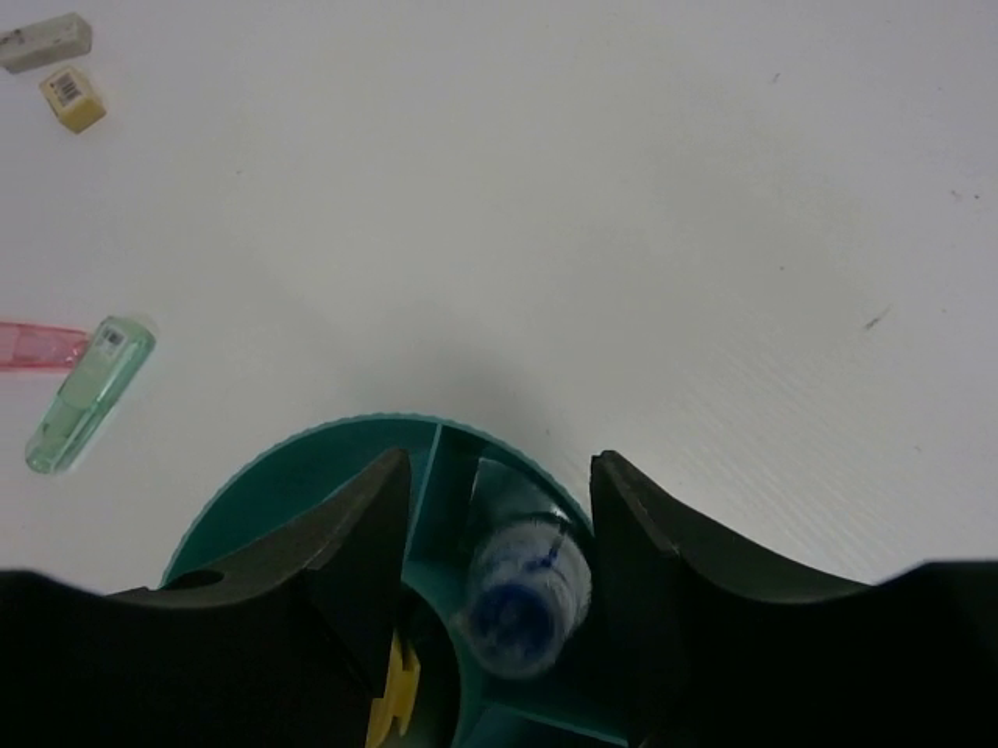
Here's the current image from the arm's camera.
<question>Suppose the photo fades out column by column, beginning on the left. Is the pink marker @ (28, 346) gone before the middle of the picture?</question>
<answer>Yes</answer>
<question>If the camera image were accidentally flipped horizontally once, which side of the gripper would the green marker @ (122, 343) be on, right or left?</question>
<answer>Right</answer>
<question>If the camera were level and pointing due north, would the pink marker @ (28, 346) be toward the west or east?</question>
<answer>West</answer>
